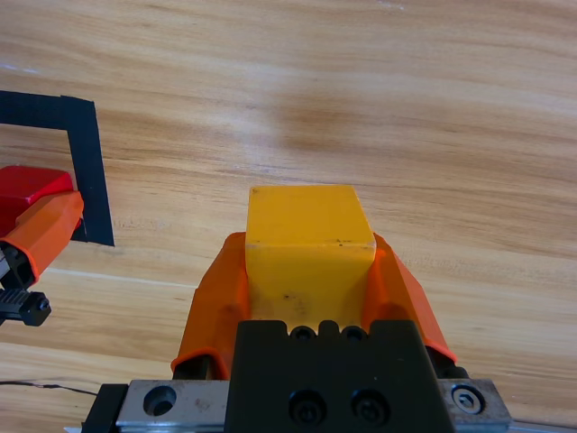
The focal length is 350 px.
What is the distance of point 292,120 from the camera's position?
206 mm

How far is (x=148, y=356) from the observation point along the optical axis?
312 mm

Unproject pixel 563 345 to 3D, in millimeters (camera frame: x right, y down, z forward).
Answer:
(221, 98, 281)

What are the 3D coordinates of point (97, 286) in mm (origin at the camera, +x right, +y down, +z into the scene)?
(-150, 49, 276)

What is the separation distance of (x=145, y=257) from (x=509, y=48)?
262 mm

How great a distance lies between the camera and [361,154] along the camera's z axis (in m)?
0.214

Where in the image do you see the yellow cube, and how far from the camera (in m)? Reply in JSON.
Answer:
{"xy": [308, 239], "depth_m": 0.118}

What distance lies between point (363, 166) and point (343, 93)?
4.5 cm

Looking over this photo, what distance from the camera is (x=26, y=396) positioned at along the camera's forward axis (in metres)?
0.350

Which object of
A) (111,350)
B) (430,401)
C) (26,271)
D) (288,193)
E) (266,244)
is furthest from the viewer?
(111,350)

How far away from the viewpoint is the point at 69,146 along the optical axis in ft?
0.726

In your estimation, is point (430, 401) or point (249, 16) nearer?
point (430, 401)

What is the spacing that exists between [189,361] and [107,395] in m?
0.019

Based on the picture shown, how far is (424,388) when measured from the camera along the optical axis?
0.067m

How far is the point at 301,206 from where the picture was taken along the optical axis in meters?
0.134

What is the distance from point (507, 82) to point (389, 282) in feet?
0.501

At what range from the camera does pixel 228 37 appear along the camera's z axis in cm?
18.7

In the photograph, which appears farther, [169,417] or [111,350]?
[111,350]
